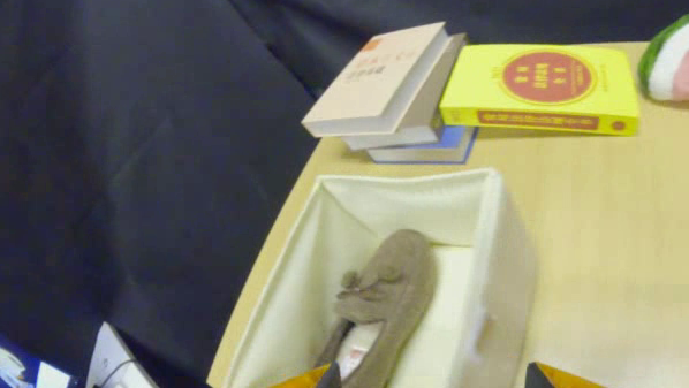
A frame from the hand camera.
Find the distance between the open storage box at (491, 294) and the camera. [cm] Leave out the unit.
22.1
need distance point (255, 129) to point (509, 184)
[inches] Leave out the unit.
29.5
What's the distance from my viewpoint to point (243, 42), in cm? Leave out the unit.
92.0
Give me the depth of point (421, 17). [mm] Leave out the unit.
749
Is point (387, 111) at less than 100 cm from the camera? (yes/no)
yes
